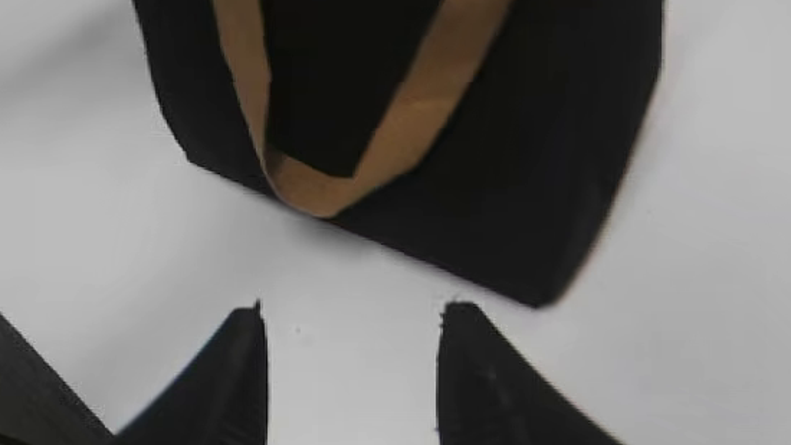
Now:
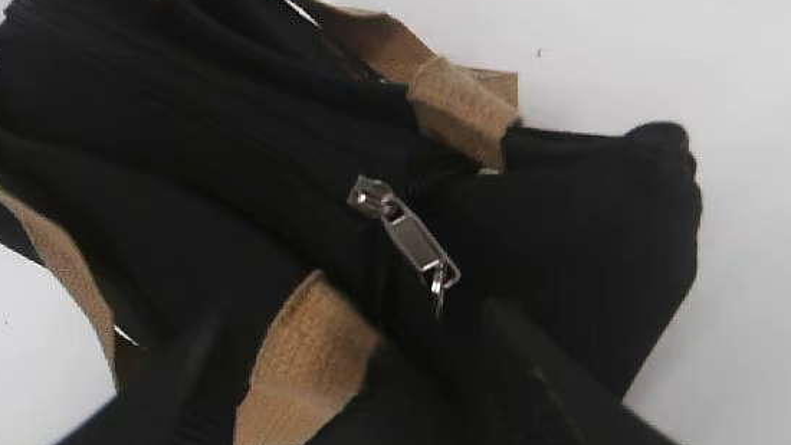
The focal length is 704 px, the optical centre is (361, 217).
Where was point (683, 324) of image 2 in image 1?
[661, 156]
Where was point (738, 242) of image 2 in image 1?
[687, 107]
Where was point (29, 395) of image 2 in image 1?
[126, 245]
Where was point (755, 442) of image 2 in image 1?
[726, 220]
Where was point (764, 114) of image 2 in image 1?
[688, 34]
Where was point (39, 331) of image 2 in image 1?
[132, 199]
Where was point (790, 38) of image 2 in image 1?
out of view
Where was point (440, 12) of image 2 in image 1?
out of view
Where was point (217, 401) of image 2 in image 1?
on the gripper
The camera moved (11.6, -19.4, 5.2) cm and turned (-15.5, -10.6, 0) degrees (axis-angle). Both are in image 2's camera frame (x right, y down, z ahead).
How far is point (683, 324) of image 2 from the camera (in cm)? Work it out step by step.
Same point in image 1: (661, 156)
Lens distortion: small
Without the rotation = (661, 156) rotated by (15.5, 10.6, 0) degrees = (859, -65)
Parallax in y = -65 - 324 = -389 px
Pixels from centre = -65 - 217 = -282 px
Depth = (focal length × move down - pixels from centre × move ahead) / parallax = (704 × (-19.4) - (-282) × 5.2) / (-389) = (-13657.6 - (-1466.4)) / (-389) = -12191.2 / (-389) = 31.3 cm
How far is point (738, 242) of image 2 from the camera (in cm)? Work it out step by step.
Same point in image 1: (687, 107)
Lens distortion: small
Without the rotation = (687, 107) rotated by (15.5, 10.6, 0) degrees = (904, -130)
Parallax in y = -130 - 242 = -372 px
Pixels from centre = -130 - 217 = -347 px
Depth = (focal length × move down - pixels from centre × move ahead) / parallax = (704 × (-19.4) - (-347) × 5.2) / (-372) = (-13657.6 - (-1804.4)) / (-372) = -11853.2 / (-372) = 31.9 cm
